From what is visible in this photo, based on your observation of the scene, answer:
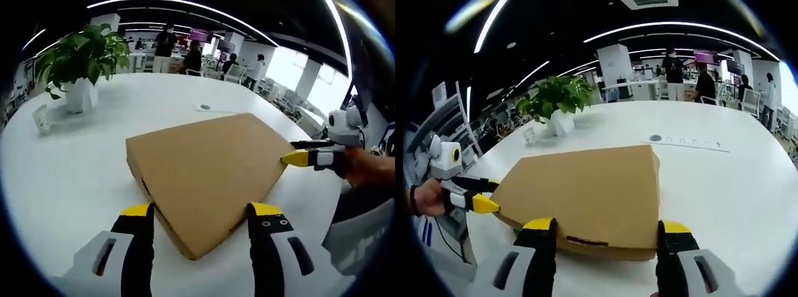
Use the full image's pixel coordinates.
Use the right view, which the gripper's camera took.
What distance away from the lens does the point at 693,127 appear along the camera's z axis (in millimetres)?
399

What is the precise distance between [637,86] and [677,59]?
1.147 meters

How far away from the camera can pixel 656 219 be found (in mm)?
92

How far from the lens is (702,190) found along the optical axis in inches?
7.72

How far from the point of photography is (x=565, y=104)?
49.4 centimetres

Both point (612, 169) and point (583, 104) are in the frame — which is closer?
point (612, 169)

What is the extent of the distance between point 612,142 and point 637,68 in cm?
619.8

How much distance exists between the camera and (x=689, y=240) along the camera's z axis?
6.3cm

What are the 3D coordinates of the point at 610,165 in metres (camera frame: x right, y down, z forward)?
(0.006, 0.006, 0.159)

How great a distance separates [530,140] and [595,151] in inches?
22.88

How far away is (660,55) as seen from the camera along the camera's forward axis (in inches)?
163.69

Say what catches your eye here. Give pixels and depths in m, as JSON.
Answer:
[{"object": "potted green plant", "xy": [560, 99], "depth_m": 0.490}, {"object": "box", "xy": [588, 185], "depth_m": 0.139}, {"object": "paper strip", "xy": [687, 141], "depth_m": 0.338}]

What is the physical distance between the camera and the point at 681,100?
2.115 meters

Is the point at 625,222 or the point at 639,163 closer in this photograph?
the point at 625,222

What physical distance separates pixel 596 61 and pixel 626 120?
5.653 meters

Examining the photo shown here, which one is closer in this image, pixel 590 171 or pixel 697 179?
pixel 590 171

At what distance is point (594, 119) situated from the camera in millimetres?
693

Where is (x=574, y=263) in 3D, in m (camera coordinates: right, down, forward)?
(-0.047, 0.156, 0.148)
